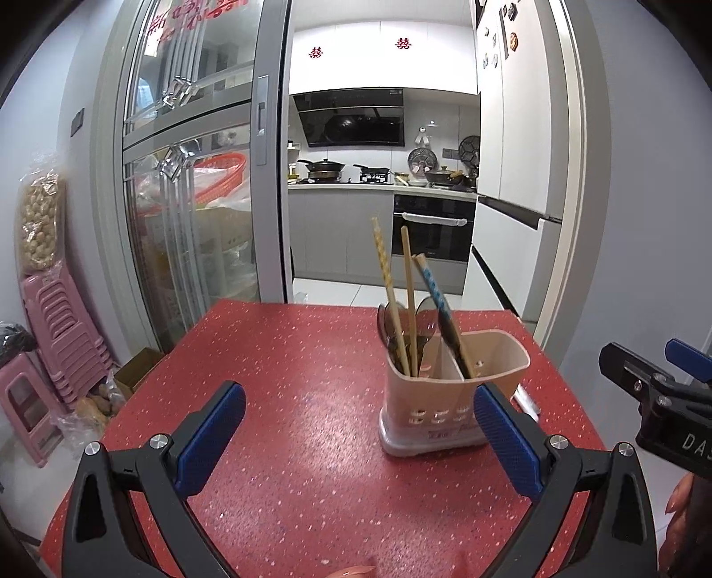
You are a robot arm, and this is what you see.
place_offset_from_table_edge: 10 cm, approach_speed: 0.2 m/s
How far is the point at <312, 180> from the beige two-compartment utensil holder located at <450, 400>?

Looks like 87.1 in.

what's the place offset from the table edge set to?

The place offset from the table edge is set to 10 cm.

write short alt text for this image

Utensil holder on a red speckled table in front of a kitchen doorway, with gripper arms in the foreground.

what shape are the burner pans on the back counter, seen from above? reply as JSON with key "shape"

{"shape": "round"}

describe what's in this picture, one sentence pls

A pinkish-beige utensil holder with spoons and long-handled utensils sits on a red speckled tabletop, with dark gripper arms with blue pads in front and a kitchen visible through an open glass door behind.

